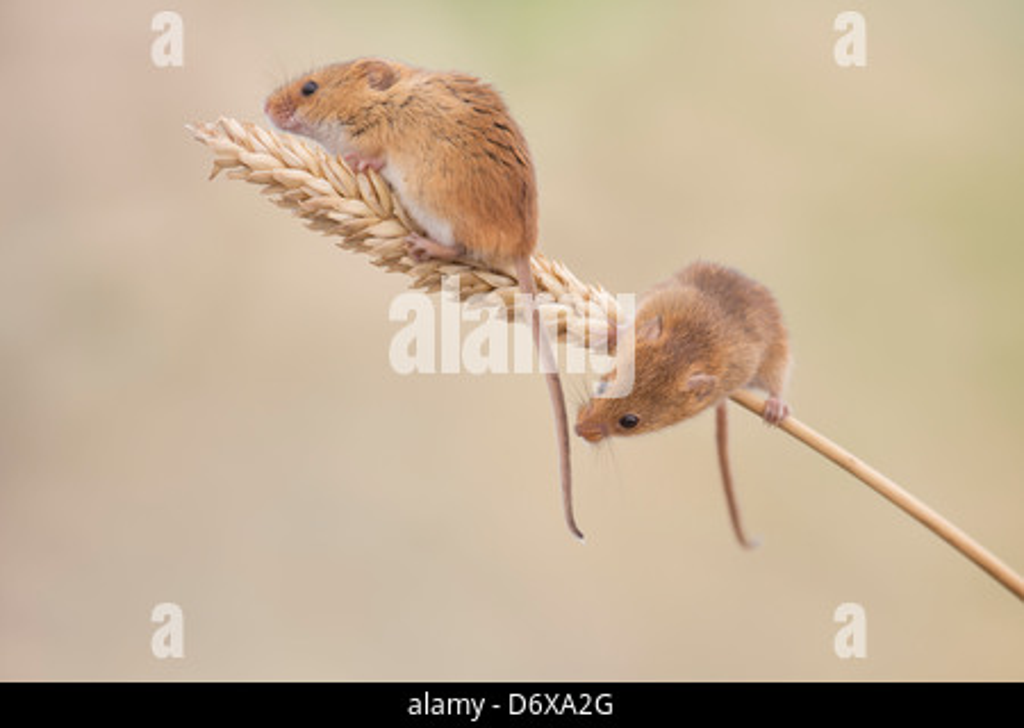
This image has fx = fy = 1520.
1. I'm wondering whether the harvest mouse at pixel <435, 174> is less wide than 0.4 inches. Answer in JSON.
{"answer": false}
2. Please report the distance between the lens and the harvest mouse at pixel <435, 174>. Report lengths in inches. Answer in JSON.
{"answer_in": 10.1}
